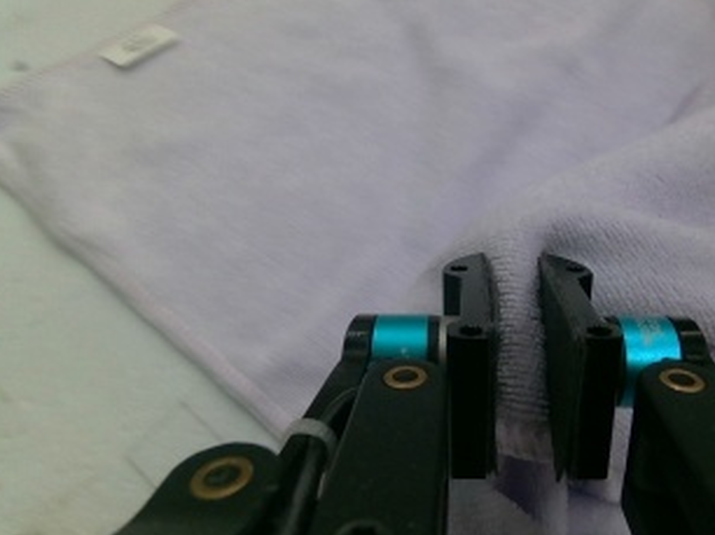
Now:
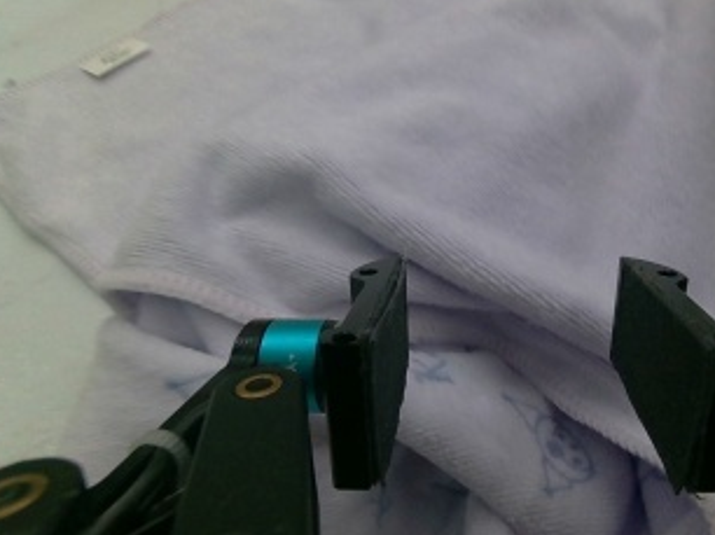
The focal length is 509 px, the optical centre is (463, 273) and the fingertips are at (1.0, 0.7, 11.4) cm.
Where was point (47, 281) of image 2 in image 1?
[80, 298]
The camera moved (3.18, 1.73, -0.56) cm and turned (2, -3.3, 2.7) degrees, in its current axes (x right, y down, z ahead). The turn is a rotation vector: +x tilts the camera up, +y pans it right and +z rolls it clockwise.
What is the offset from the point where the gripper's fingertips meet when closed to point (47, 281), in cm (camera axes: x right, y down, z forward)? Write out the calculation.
Match in image 1: (80, 298)
Lens distortion: small
Without the rotation = (80, 298) rotated by (-2, 3.3, -2.7) degrees = (125, 331)
Shift in x = 125 − 47 = 78 px
Pixels from centre = 125 − 463 = -338 px
Depth = (focal length × move right − pixels from centre × move ahead) / shift = (509 × 3.18 − (-338) × (-0.56)) / 78 = (1618.62 − 189.28) / 78 = 1429.34 / 78 = 18.3 cm
Right of the camera = (x − centre x) × depth / focal length = (47 − 463) × 18.3 / 509 = -15.0 cm
Down from the camera = (y − centre y) × depth / focal length = (281 − 273) × 18.3 / 509 = 0.3 cm
From the fingertips = (right, down, depth) − fingertips = (-15.0, 0.3, 18.3) − (1.0, 0.7, 11.4) = (-16.0, -0.4, 6.9) cm
Between the fingers? no
